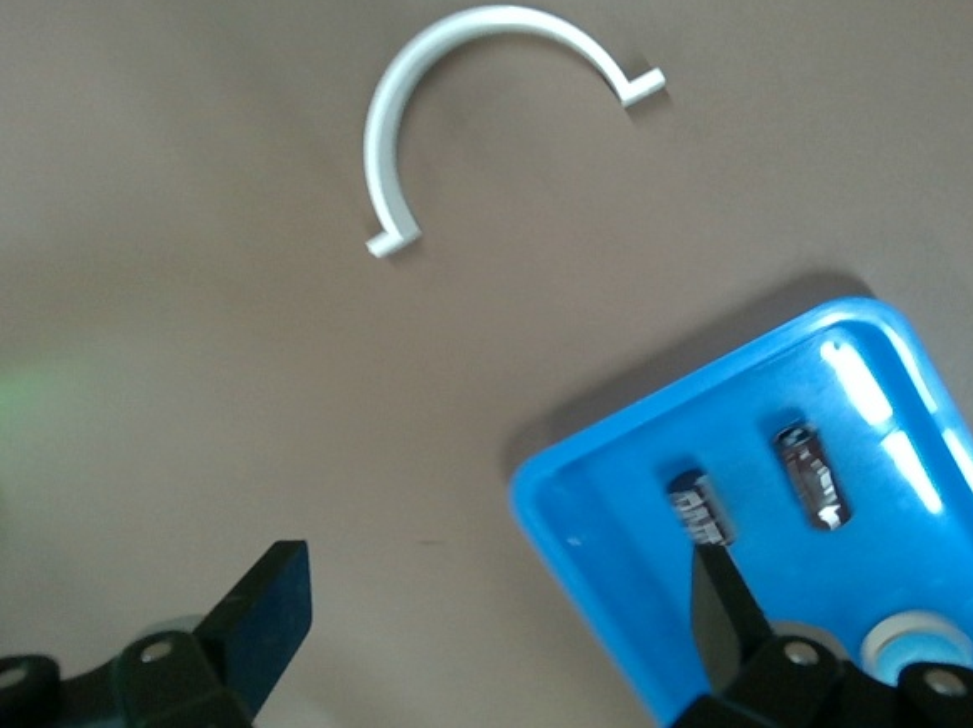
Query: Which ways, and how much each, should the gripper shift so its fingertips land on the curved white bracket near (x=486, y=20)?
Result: Left: 20 millimetres / up: 216 millimetres / forward: 210 millimetres.
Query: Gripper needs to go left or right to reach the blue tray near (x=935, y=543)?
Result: Right.
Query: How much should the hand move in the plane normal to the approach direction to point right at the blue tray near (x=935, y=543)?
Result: Right: 265 millimetres / down: 95 millimetres.
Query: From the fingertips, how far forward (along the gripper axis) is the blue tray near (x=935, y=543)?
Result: 245 millimetres.
